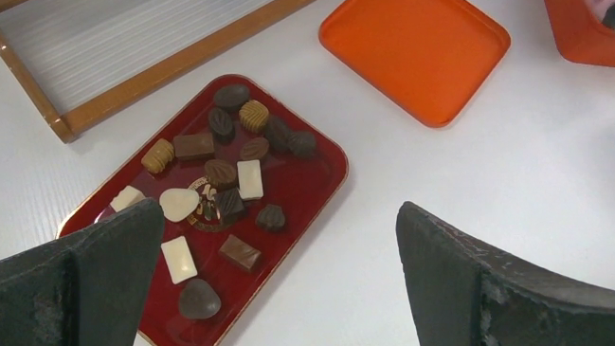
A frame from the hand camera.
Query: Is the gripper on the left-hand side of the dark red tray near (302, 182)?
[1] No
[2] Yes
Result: [2]
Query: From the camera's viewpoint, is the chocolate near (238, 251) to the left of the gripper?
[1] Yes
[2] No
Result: [1]
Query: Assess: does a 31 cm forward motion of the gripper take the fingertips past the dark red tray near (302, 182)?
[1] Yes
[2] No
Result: [1]
